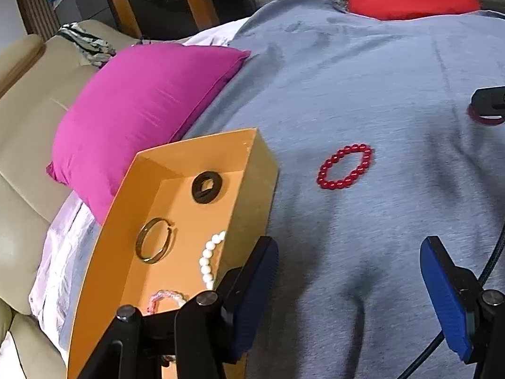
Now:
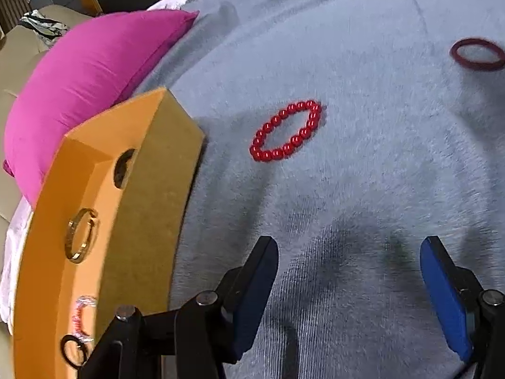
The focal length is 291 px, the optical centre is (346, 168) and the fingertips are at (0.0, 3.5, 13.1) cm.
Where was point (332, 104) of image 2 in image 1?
[379, 148]
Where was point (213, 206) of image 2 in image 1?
[292, 220]
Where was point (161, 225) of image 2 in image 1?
[254, 234]
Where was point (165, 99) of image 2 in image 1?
[257, 136]
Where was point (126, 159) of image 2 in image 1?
[202, 179]
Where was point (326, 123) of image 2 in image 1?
[376, 162]
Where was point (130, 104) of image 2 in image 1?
[219, 135]
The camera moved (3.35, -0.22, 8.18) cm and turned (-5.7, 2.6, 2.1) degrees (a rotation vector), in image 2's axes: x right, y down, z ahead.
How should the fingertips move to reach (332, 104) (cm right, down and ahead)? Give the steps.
In image 1: (379, 148)
Lens distortion: small
With the camera's turn undone = (379, 148) rotated by (5.7, -2.6, -2.1) degrees = (365, 118)
Disparity in x = 365 − 332 = 33 px
Pixels from centre = 365 − 346 = 19 px
Depth = (focal length × move right − pixels from centre × move ahead) ÷ disparity = (291 × 3.35 − 19 × 8.18) ÷ 33 = (974.85 − 155.42) ÷ 33 = 819.43 ÷ 33 = 24.8 cm
Right of the camera ≈ -1.3 cm
Down from the camera ≈ -5.6 cm
From the fingertips = (right, down, depth) − fingertips = (-1.3, -5.6, 24.8) − (0.0, 3.5, 13.1) = (-1.3, -9.1, 11.7) cm
Between the fingers? no
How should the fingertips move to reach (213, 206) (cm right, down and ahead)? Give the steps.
In image 1: (292, 220)
Lens distortion: too large to triangulate
Depth ≈ 19.7 cm
Right of the camera ≈ -9.8 cm
Down from the camera ≈ 2.8 cm
From the fingertips = (right, down, depth) − fingertips = (-9.8, 2.8, 19.7) − (0.0, 3.5, 13.1) = (-9.8, -0.7, 6.6) cm
Between the fingers? no
